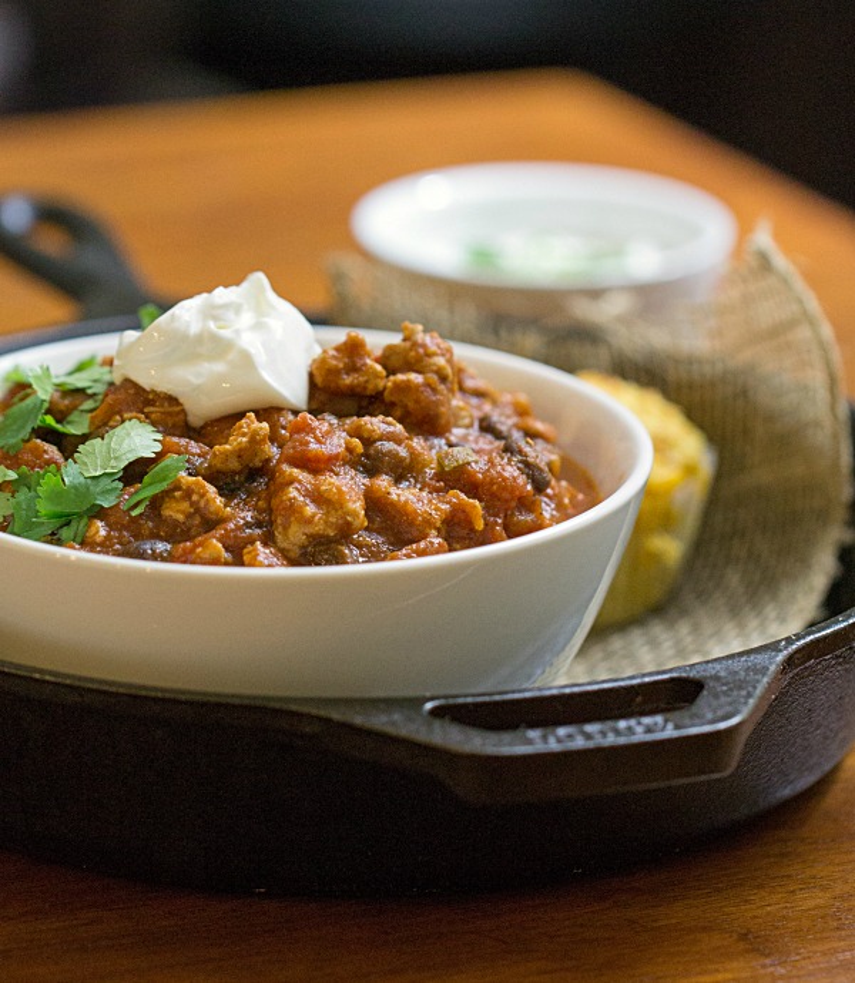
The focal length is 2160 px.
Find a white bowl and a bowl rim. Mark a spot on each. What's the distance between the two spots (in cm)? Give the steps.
White bowl: pixel (550, 235), depth: about 71.4 cm
Bowl rim: pixel (569, 188), depth: about 73.6 cm
Difference in the image plane: about 2.0 cm
Depth difference = 73.6 - 71.4 = 2.2 cm
Distance = sqrt(difference in the image plane^2 + depth difference^2) = sqrt(2.0^2 + 2.2^2) = 3.0 cm
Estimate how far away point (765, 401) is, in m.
0.514
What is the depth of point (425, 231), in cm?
70.5
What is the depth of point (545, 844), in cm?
36.8
